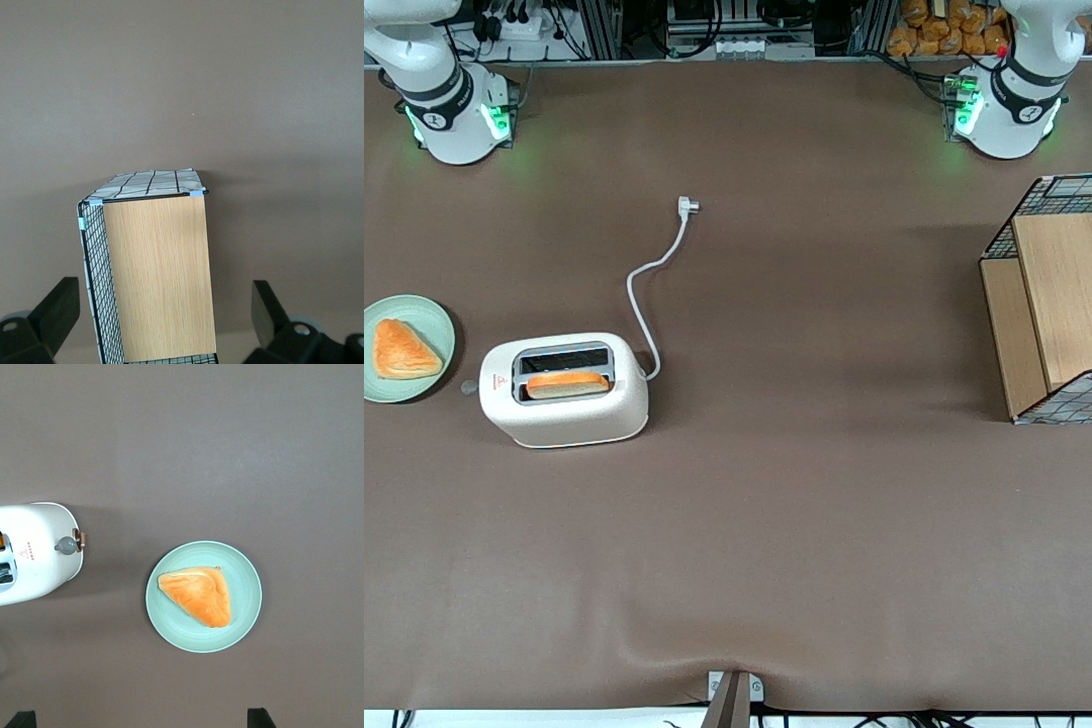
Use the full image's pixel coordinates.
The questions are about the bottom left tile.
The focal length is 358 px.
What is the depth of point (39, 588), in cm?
47.2
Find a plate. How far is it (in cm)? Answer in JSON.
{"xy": [187, 634], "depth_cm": 64.3}
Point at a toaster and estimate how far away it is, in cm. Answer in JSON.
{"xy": [34, 559], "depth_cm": 45.9}
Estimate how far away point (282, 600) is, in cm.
64.1
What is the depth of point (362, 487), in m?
0.602
